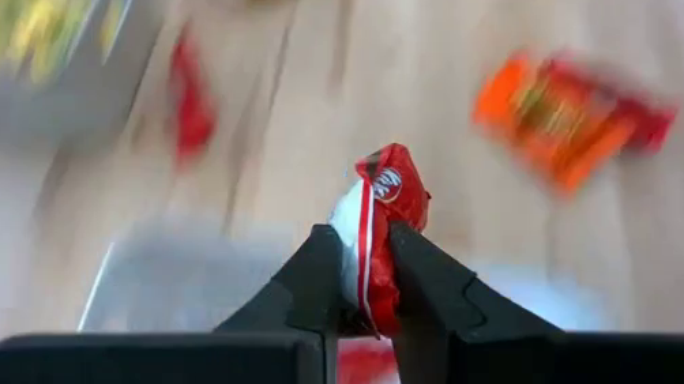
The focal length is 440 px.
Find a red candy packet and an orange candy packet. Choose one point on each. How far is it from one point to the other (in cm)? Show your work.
Red candy packet: at (386, 199), depth: about 10.7 cm
Orange candy packet: at (557, 125), depth: about 26.7 cm
Offset in the image plane: about 13.3 cm
Depth offset = 26.7 - 10.7 = 16.0 cm
Distance = sqrt(offset in the image plane^2 + depth offset^2) = sqrt(13.3^2 + 16.0^2) = 20.8 cm
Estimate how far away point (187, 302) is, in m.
0.233
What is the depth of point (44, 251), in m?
0.252
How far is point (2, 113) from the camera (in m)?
0.242
